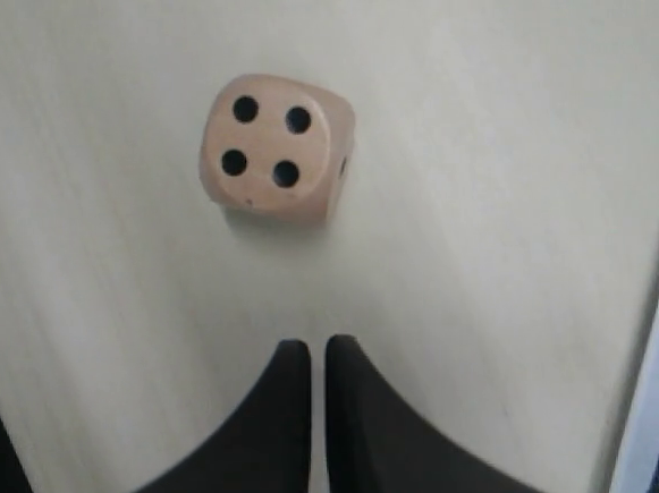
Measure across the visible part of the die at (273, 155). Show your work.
Physical size ≈ 3.2 cm
Edges: (260, 213), (292, 81)
Size in the image = √((292 - 260)² + (213 - 81)²) = 136 px
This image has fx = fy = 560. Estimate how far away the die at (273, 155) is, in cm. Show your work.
Distance from the camera = focal length · physical size / size in the image = 560 · 3.2 / 136 = 13.2 cm
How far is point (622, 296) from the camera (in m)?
0.146
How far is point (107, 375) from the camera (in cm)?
17.2
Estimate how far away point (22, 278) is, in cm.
17.5
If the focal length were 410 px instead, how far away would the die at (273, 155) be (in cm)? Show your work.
Distance from the camera = focal length · physical size / size in the image = 410 · 3.2 / 136 = 9.6 cm
